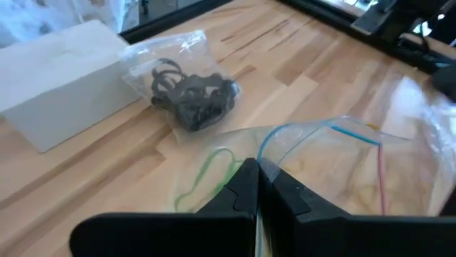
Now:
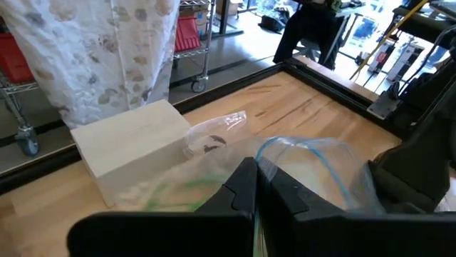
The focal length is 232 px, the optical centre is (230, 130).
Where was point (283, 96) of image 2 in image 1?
[254, 17]
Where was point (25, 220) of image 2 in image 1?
out of view
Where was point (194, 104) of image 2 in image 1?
[149, 31]
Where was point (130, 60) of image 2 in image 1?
[86, 2]
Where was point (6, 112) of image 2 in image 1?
out of view
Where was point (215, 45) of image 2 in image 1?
out of view
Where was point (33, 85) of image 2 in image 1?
out of view
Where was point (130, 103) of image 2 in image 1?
hidden
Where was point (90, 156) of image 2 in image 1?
out of view
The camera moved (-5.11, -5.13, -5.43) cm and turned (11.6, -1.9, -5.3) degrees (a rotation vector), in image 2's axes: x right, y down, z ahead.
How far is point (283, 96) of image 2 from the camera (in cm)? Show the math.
In image 1: (254, 17)
Lens distortion: small
Corrected for the turn = (254, 17) rotated by (-11.6, 1.9, 5.3) degrees = (267, 73)
Parallax in y = 73 − 96 = -23 px
Pixels from centre = 73 − 130 = -57 px
Depth = (focal length × move down − pixels from centre × move ahead) / parallax = (232 × (-5.13) − (-57) × (-5.43)) / (-23) = (-1190.16 − 309.51) / (-23) = -1499.67 / (-23) = 65.2 cm
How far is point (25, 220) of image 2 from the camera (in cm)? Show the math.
In image 1: out of view, so can't triangulate
Estimated depth ≈ 31.2 cm
